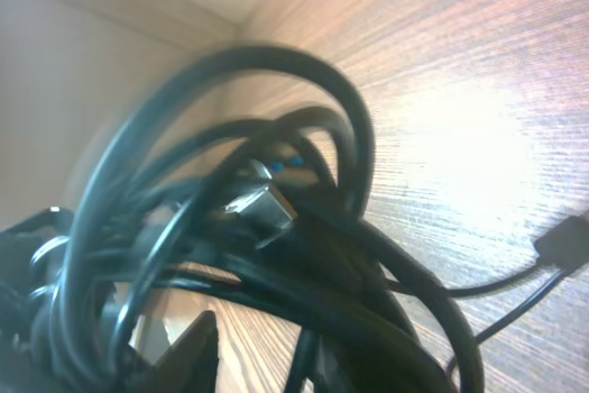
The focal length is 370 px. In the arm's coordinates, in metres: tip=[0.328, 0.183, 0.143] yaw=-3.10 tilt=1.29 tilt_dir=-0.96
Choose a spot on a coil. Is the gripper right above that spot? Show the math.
Coil: pixel (249, 219)
Spot straight below the gripper: (267, 328)
Error right in the picture ≈ 0.021 m (measured parallel to the ground, though from here the point appears left of the landing spot)
Error up in the picture ≈ 0.019 m
Picture right, in the arm's axes = (cos(yaw), sin(yaw)) = (cos(-3.10), sin(-3.10)) = (-0.999, -0.042)
Picture up, in the arm's axes = (-sin(yaw), cos(yaw)) = (0.042, -0.999)
Move = error right × picture right + error up × picture up = 0.021 × (-0.999, -0.042) + 0.019 × (0.042, -0.999) = (-0.020, -0.020) m
Target = tip + move = (0.328, 0.183) + (-0.020, -0.020) = (0.308, 0.163) m
Length of the move = √((-0.020)² + (-0.020)²) = 0.028 m
Lined up (within 0.02 m)? 0.028 ≥ 0.02, so no
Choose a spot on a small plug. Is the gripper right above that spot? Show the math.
Small plug: pixel (586, 231)
Spot straight below the gripper: (267, 328)
Error right in the picture ≈ 0.022 m
Error up in the picture ≈ 0.052 m
Picture right, in the arm's axes = (cos(yaw), sin(yaw)) = (cos(-3.10), sin(-3.10)) = (-0.999, -0.042)
Picture up, in the arm's axes = (-sin(yaw), cos(yaw)) = (0.042, -0.999)
Move = error right × picture right + error up × picture up = 0.022 × (-0.999, -0.042) + 0.052 × (0.042, -0.999) = (-0.020, -0.053) m
Target = tip + move = (0.328, 0.183) + (-0.020, -0.053) = (0.308, 0.130) m
Length of the move = √((-0.020)² + (-0.053)²) = 0.057 m
Lined up (within 0.02 m)? 0.057 ≥ 0.02, so no
